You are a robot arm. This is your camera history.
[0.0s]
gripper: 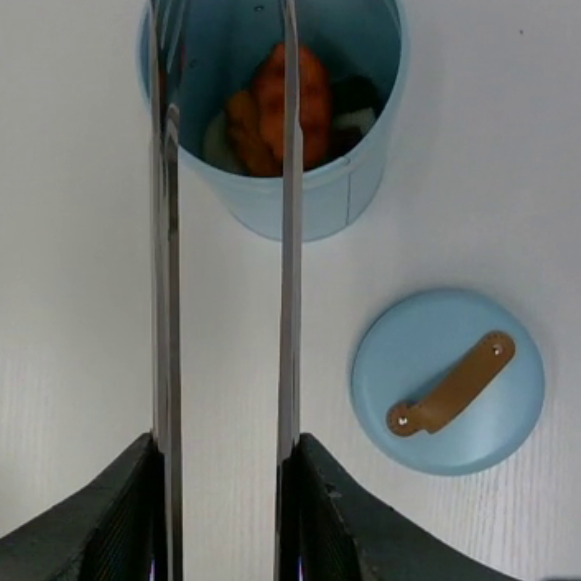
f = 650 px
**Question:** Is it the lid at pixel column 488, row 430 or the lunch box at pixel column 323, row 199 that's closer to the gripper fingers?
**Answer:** It would be the lunch box.

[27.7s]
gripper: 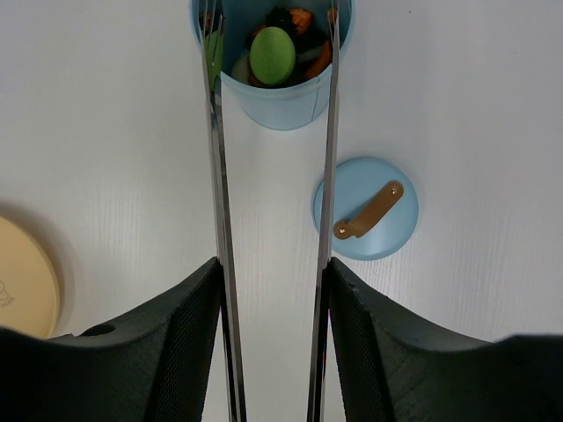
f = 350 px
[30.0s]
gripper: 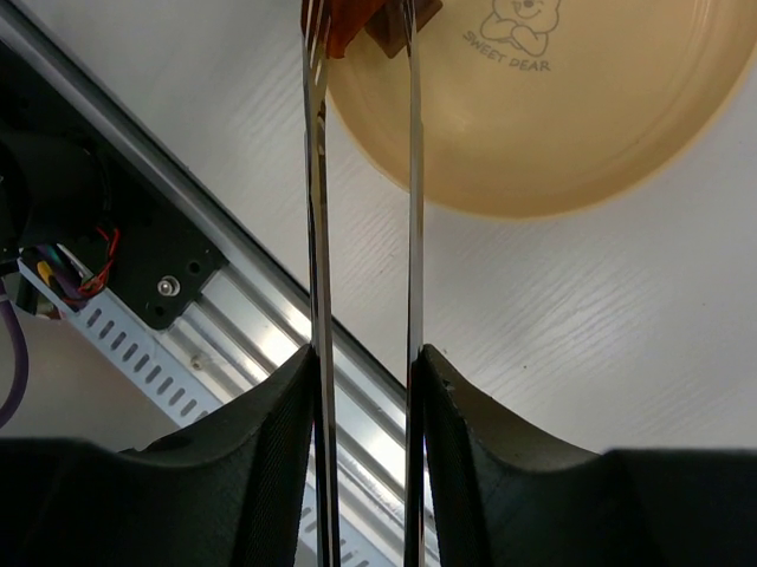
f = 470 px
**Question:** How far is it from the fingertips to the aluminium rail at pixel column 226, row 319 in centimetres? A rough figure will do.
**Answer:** The gap is 17 cm.

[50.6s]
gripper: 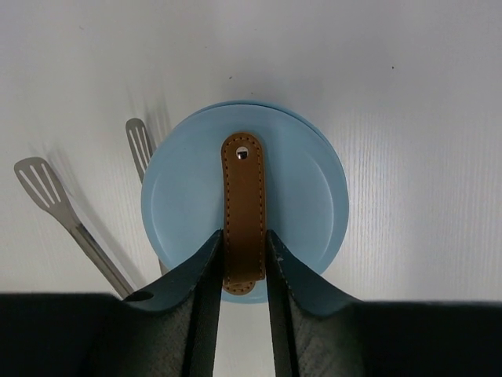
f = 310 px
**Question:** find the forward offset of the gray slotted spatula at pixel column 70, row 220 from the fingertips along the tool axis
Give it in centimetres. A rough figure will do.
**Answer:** About 12 cm along the axis.

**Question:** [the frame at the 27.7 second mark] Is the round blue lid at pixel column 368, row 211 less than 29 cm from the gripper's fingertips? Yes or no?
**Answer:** Yes

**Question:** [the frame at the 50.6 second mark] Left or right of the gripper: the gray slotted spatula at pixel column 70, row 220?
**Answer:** left

